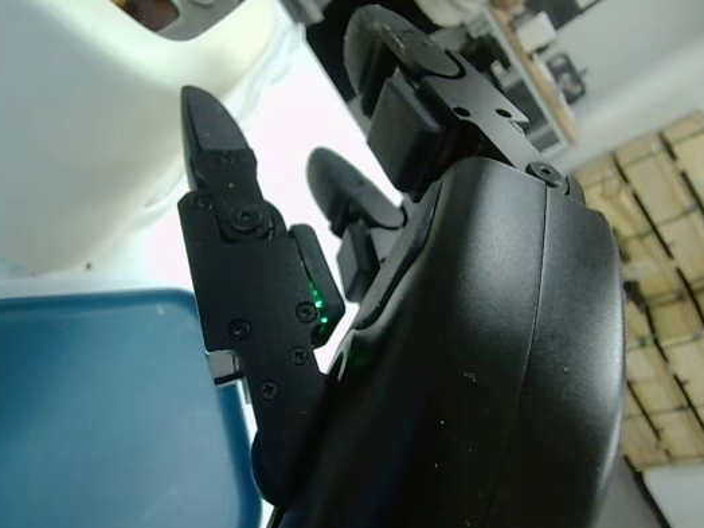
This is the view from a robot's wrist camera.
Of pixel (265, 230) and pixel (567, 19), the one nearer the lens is pixel (265, 230).
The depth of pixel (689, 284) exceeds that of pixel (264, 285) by 2.83m.
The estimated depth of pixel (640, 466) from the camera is 3.19m.
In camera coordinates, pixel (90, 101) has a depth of 0.12m.
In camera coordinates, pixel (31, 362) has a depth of 0.19m.
